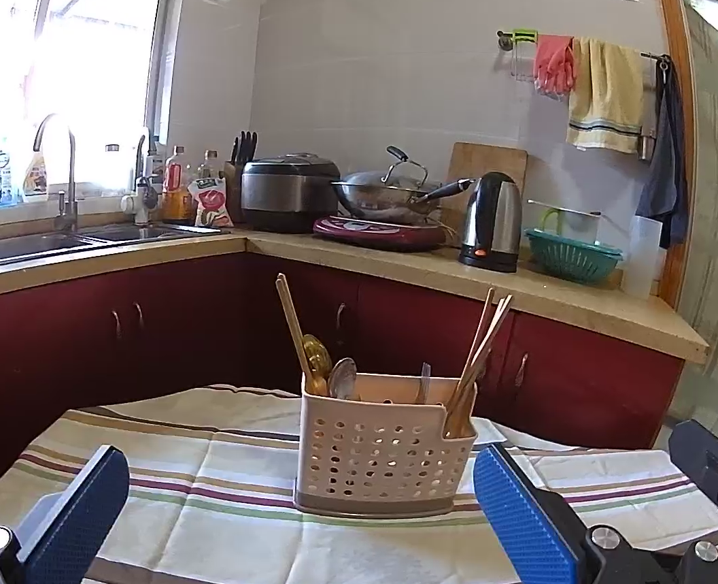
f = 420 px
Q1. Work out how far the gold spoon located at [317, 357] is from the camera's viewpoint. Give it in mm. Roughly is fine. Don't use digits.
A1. Four hundred seventeen millimetres.

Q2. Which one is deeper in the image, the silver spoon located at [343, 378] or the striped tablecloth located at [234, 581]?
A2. The silver spoon.

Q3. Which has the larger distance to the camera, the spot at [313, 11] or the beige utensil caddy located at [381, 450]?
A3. The spot at [313, 11].

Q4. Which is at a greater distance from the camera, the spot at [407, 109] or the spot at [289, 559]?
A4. The spot at [407, 109].

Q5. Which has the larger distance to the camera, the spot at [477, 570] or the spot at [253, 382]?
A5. The spot at [253, 382].

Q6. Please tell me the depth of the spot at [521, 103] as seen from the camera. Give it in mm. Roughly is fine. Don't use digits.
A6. One thousand two hundred seventeen millimetres.

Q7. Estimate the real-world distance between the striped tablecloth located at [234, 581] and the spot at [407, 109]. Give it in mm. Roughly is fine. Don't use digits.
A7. One thousand four hundred eighty-six millimetres.

